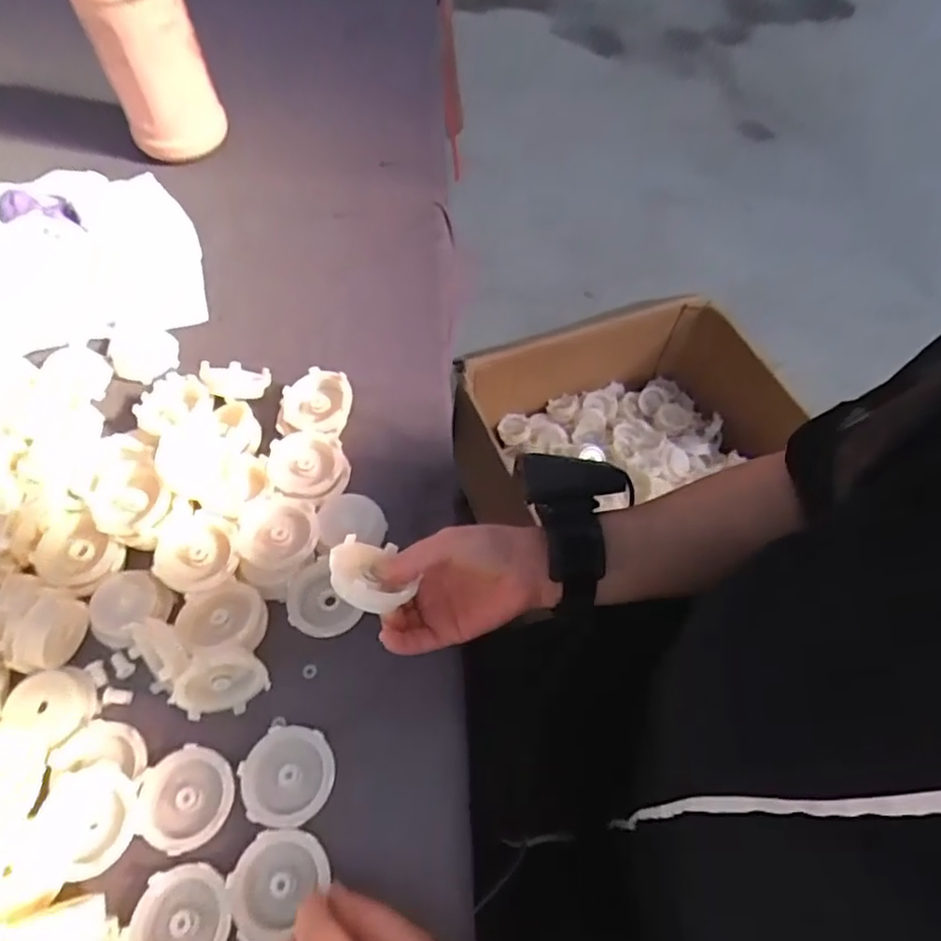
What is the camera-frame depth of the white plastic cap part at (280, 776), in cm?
38.9
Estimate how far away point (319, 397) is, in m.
0.49
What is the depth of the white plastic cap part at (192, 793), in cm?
37.8
